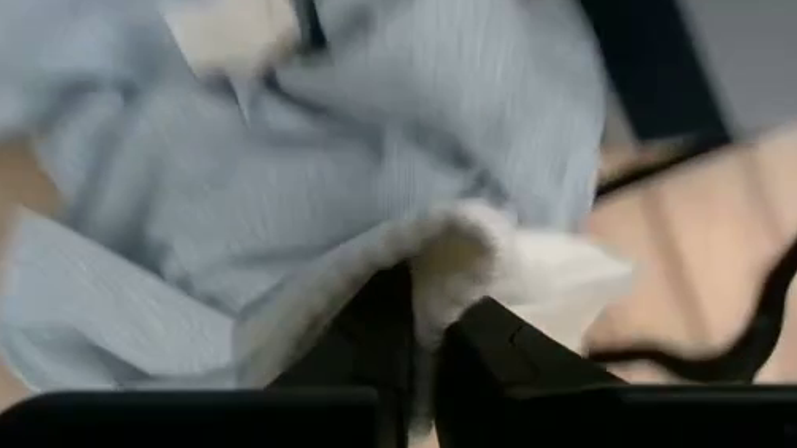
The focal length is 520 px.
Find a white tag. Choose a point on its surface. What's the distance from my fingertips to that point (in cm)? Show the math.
Where the fingertips would meet: pixel (426, 289), depth ≈ 10.9 cm
White tag: pixel (235, 27), depth ≈ 20.0 cm
Ahead = object depth - fingertip depth = 20.0 - 10.9 = 9.1 cm
Right of the fingertips ≈ -6.5 cm
Down from the fingertips ≈ -8.6 cm
Total distance = sqrt(ahead^2 + right^2 + down^2) = sqrt(9.1^2 + (-6.5)^2 + (-8.6)^2) = 14.1 cm
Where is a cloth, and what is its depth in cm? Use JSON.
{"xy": [256, 185], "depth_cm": 19.0}
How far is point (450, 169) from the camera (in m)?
0.19
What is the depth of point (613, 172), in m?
0.34
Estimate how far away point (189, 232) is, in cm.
19.5
